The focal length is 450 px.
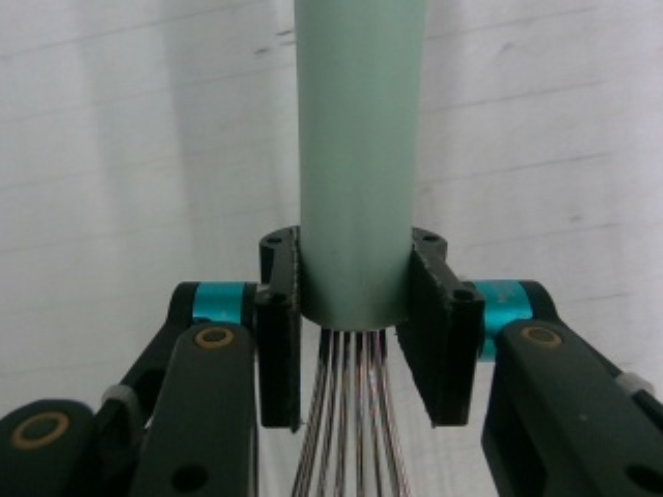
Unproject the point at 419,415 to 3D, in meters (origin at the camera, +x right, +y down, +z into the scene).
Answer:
(0.025, 0.048, 0.131)

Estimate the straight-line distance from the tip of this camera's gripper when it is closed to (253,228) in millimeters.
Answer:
30

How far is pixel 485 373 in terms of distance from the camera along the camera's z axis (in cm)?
11.6

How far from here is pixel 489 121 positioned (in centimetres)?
12.1

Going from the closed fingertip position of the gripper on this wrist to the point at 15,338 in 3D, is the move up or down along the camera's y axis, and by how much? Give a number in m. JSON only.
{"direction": "down", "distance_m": 0.022}

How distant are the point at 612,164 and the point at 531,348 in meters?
0.079

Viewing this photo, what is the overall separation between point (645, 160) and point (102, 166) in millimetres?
148

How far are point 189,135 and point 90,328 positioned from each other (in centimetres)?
6.5

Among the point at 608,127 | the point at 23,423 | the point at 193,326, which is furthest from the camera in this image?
the point at 608,127

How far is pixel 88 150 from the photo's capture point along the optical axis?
128mm

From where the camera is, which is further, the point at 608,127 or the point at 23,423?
the point at 608,127

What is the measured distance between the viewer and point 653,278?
0.400 ft

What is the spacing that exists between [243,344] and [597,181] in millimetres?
104

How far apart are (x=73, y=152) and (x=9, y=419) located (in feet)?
0.327

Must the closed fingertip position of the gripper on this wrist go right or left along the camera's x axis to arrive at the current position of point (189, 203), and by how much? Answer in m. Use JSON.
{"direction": "left", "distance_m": 0.042}

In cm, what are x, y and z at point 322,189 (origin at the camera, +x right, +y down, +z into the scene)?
(-0.2, -1.1, 8.4)

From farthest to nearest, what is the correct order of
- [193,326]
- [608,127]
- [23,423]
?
[608,127]
[193,326]
[23,423]

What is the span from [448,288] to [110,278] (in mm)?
101

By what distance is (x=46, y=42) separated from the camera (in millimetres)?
126

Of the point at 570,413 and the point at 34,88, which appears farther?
the point at 34,88

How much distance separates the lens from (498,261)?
4.87 inches

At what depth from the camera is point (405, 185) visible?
84 mm

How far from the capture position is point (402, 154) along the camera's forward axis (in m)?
0.082

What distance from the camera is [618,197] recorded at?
4.77 inches

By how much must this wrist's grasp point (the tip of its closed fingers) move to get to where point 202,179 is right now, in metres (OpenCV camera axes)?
(-0.038, -0.026, 0.014)

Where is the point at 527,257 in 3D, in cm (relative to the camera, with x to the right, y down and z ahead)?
(5.2, 0.2, 12.3)
